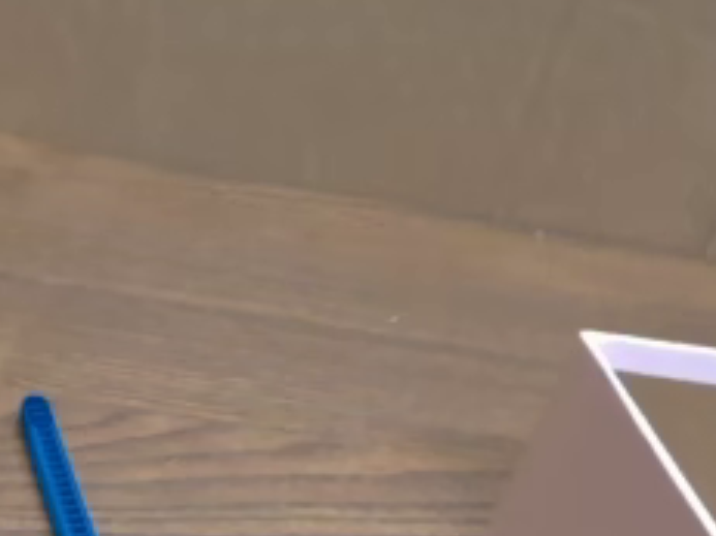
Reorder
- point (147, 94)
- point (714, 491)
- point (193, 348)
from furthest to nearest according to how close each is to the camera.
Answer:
1. point (147, 94)
2. point (193, 348)
3. point (714, 491)

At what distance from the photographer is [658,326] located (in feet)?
1.947

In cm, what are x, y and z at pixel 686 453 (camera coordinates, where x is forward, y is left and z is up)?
(35.9, -10.8, -6.3)

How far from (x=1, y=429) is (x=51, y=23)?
28.5 cm

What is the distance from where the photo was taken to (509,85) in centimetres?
62.1

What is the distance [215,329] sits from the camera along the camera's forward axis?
46.4cm

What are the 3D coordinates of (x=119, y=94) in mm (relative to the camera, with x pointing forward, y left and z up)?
(586, 143, 103)

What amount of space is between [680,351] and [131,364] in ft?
0.703

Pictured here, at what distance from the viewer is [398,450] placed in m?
0.421

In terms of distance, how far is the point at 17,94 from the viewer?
577 millimetres

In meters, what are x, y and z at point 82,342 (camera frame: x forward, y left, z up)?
(0.424, 0.120, -0.032)

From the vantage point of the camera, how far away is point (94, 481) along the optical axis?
353mm

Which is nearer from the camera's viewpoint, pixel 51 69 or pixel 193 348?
pixel 193 348

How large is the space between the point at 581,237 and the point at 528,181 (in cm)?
5.6

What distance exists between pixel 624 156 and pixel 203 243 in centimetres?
27.7

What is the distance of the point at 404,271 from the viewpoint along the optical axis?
569mm

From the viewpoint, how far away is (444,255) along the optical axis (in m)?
0.604

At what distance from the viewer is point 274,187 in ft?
2.040

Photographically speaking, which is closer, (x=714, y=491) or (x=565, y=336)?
(x=714, y=491)

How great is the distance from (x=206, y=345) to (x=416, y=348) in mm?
108

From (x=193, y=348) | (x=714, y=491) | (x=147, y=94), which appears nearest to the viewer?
(x=714, y=491)

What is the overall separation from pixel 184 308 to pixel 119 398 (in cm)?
8.3
